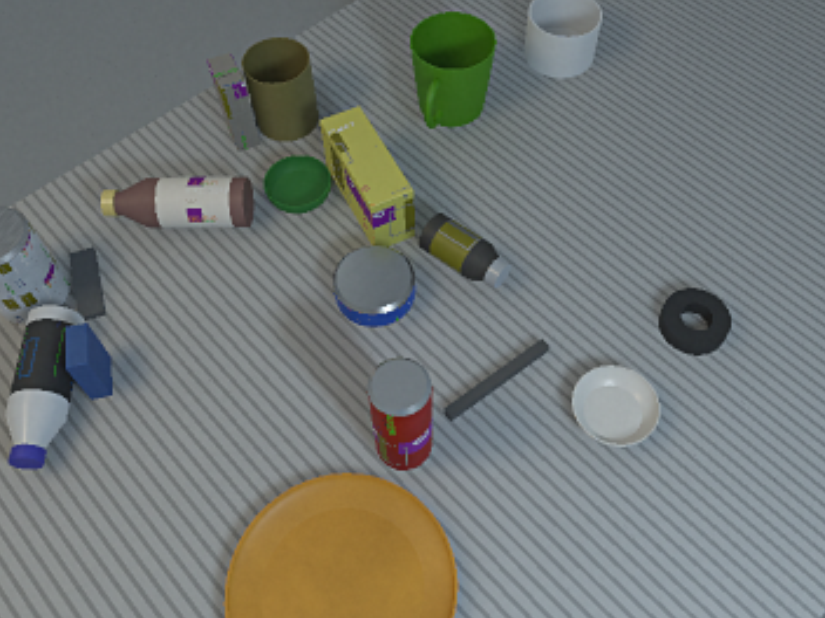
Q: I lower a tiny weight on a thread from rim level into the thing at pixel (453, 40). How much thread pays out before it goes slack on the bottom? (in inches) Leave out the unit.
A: 3.6
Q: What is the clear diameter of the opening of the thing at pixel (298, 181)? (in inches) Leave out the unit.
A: 2.9
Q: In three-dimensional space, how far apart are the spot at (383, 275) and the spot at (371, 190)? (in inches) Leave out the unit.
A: 3.5
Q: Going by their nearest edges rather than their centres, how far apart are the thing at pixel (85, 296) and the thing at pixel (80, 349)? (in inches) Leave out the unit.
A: 2.0
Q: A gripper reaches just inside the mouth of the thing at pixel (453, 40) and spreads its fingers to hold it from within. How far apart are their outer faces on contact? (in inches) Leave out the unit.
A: 3.7
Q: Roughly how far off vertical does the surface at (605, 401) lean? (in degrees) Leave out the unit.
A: 90
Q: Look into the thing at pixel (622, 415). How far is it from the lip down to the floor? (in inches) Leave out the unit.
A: 0.7
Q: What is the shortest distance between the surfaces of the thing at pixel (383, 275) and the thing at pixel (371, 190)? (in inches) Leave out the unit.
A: 0.5
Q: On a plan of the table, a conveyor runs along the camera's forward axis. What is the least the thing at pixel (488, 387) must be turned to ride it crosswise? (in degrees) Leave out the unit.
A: 37
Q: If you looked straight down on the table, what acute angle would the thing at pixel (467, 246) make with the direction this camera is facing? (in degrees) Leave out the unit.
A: 49
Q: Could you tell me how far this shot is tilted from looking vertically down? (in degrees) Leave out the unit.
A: 31
